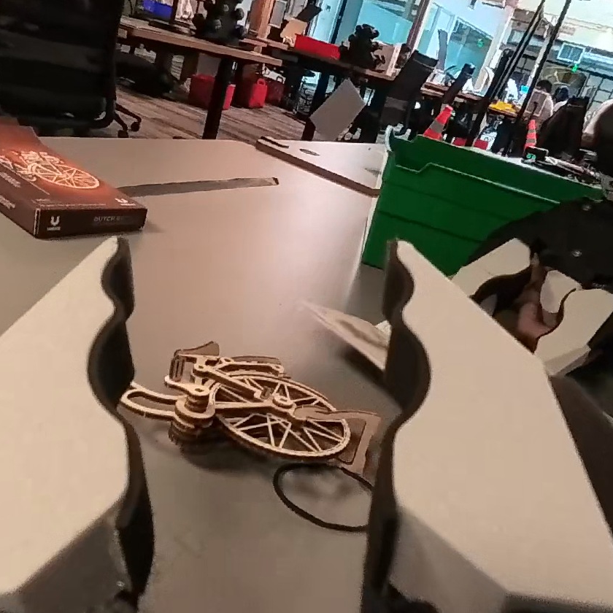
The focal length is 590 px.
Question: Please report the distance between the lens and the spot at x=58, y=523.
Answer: Somewhere near 67 mm.

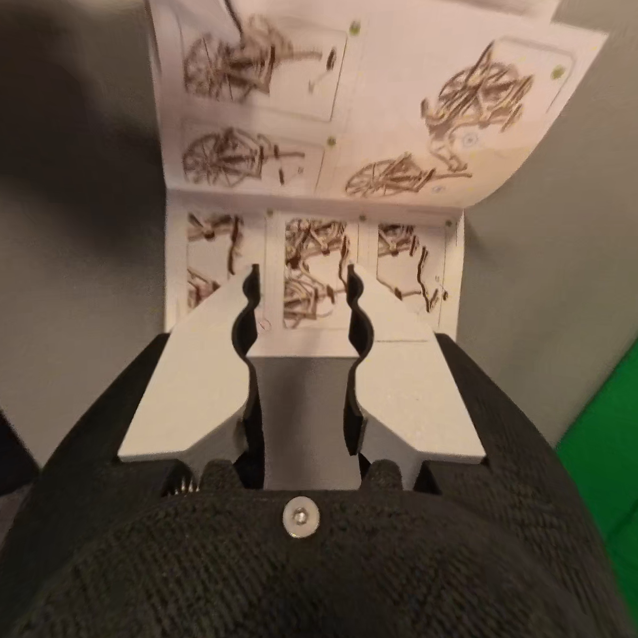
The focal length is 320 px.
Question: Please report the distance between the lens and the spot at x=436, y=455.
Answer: Somewhere near 66 mm.

